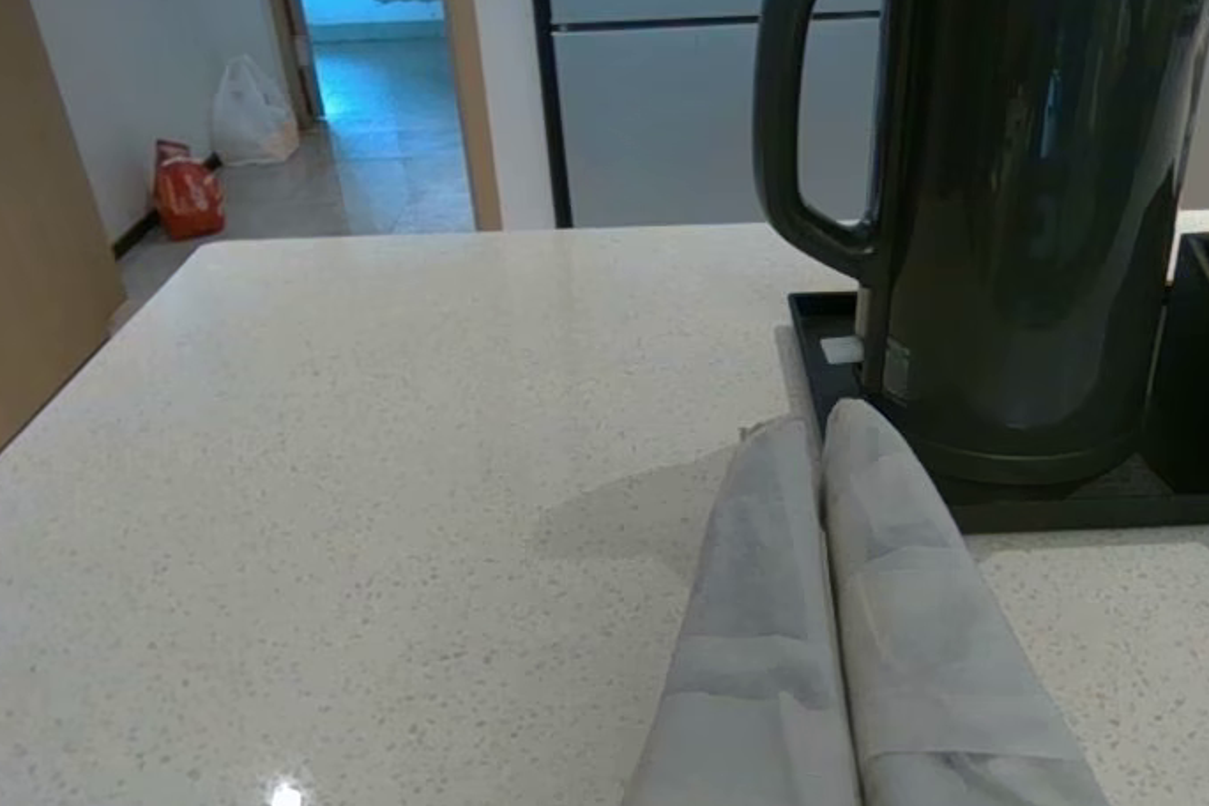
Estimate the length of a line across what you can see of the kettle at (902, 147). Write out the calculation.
Physical span ≈ 18.6 cm
Endpoints: (754, 118), (1177, 201)
Apparent span = √((1177 − 754)² + (201 − 118)²) = 431 px
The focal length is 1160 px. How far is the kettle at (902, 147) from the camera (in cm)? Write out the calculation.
Distance from the camera = focal length × physical span ÷ apparent span = 1160 × 18.6 ÷ 431 = 50.1 cm
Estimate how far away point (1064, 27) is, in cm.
44.7
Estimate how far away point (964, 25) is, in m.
0.463
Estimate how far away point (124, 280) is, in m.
3.448
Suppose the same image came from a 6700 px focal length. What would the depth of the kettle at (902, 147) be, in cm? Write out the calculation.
Distance from the camera = focal length × physical span ÷ apparent span = 6700 × 18.6 ÷ 431 = 289.1 cm
